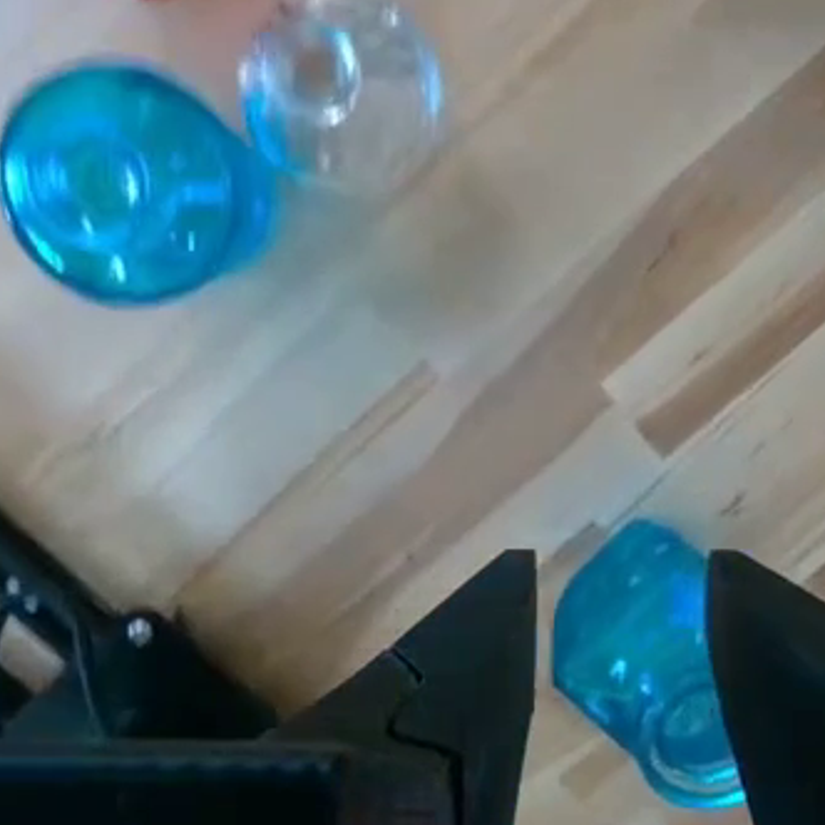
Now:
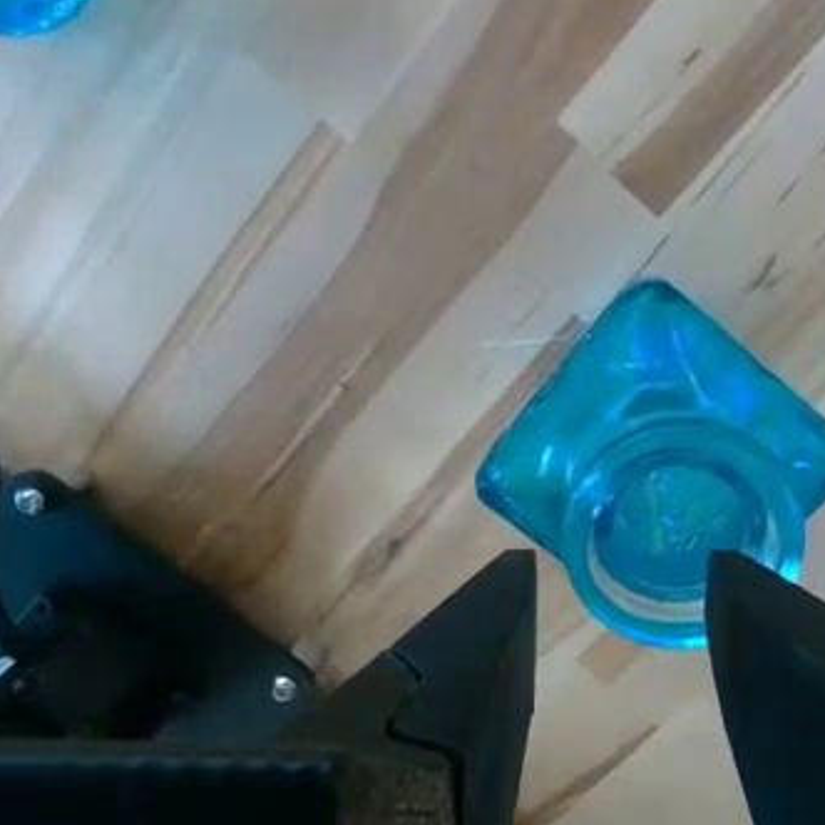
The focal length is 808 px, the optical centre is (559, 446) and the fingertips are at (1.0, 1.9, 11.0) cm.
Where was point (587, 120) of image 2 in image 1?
[622, 386]
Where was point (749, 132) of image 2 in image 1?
[732, 409]
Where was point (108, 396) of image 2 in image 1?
[210, 543]
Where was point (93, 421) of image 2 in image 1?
[192, 562]
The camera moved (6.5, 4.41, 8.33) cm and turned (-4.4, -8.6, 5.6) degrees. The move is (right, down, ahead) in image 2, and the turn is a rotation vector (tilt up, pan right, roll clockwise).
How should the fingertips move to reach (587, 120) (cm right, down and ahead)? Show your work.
Same point in image 1: (622, 386)
Lens distortion: small
With the camera's turn undone = (622, 386) rotated by (4.4, 8.6, -5.6) degrees = (738, 309)
Disparity in y = 309 - 120 = 189 px
Pixels from centre = 309 - 446 = -137 px
Depth = (focal length * move down - pixels from centre * move ahead) / disparity = (808 * 4.41 - (-137) * 8.33) / 189 = (3563.28 - (-1141.21)) / 189 = 4704.49 / 189 = 24.9 cm
Right of the camera = (x - centre x) * depth / focal length = (587 - 559) * 24.9 / 808 = 0.9 cm
Down from the camera = (y - centre y) * depth / focal length = (120 - 446) * 24.9 / 808 = -10.0 cm
From the fingertips = (right, down, depth) - fingertips = (0.9, -10.0, 24.9) - (1.0, 1.9, 11.0) = (-0.1, -11.9, 13.9) cm
Between the fingers? no
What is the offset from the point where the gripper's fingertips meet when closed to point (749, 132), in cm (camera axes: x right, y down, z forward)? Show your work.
Same point in image 1: (732, 409)
Lens distortion: small
With the camera's turn undone = (732, 409) rotated by (4.4, 8.6, -5.6) degrees = (858, 320)
Disparity in y = 320 - 132 = 188 px
Pixels from centre = 320 - 446 = -126 px
Depth = (focal length * move down - pixels from centre * move ahead) / disparity = (808 * 4.41 - (-126) * 8.33) / 188 = (3563.28 - (-1049.58)) / 188 = 4612.86 / 188 = 24.5 cm
Right of the camera = (x - centre x) * depth / focal length = (749 - 559) * 24.5 / 808 = 5.8 cm
Down from the camera = (y - centre y) * depth / focal length = (132 - 446) * 24.5 / 808 = -9.5 cm
From the fingertips = (right, down, depth) - fingertips = (5.8, -9.5, 24.5) - (1.0, 1.9, 11.0) = (4.8, -11.4, 13.5) cm
Between the fingers? no
